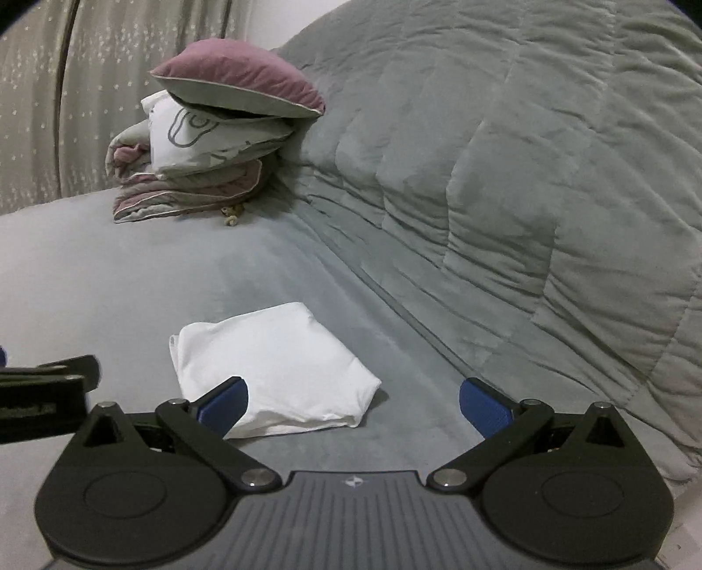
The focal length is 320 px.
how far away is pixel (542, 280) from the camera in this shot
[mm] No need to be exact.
Maybe 285 millimetres.
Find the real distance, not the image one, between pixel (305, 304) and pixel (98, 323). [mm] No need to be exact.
Just about 305 millimetres.
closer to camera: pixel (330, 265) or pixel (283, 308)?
Pixel (283, 308), it seems.
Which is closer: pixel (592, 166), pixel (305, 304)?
Pixel (592, 166) is nearer.
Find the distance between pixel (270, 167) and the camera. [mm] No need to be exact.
The camera is 853 millimetres from pixel (270, 167).
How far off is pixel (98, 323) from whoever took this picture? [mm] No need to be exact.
359 millimetres.
